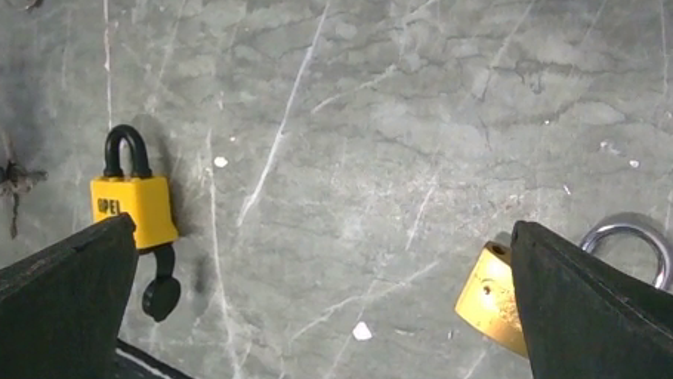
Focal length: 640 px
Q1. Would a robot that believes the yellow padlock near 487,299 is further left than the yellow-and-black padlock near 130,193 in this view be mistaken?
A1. yes

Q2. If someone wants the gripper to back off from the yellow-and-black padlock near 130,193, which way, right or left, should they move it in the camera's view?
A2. right

